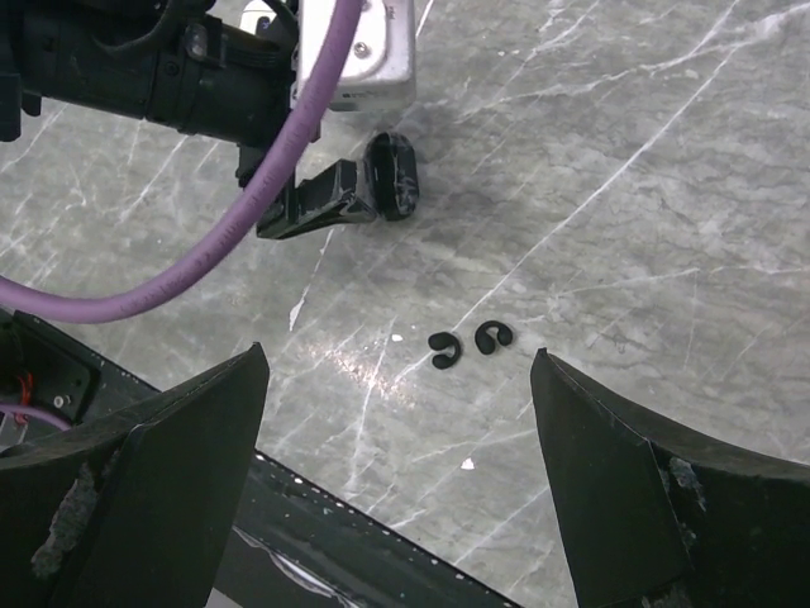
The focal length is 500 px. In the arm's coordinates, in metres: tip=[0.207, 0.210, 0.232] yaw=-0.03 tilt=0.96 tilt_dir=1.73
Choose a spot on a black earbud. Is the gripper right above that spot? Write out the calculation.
Black earbud: pixel (485, 342)
Where the gripper would land: (490, 344)
Offset right in the image ~ -0.003 m
Offset up in the image ~ 0.001 m
Image right, in the arm's axes = (cos(yaw), sin(yaw)) = (cos(-0.03), sin(-0.03)) = (1.000, -0.030)
Image up, in the arm's axes = (-sin(yaw), cos(yaw)) = (0.030, 1.000)
Move = offset right * image right + offset up * image up = -0.003 * (1.000, -0.030) + 0.001 * (0.030, 1.000) = (-0.003, 0.001) m
Goal = tip + move = (0.207, 0.210) + (-0.003, 0.001) = (0.204, 0.211) m
Length of the move = sqrt((-0.003)**2 + 0.001**2) = 0.003 m
Lined up (within 0.02 m)? 0.003 < 0.02, so yes
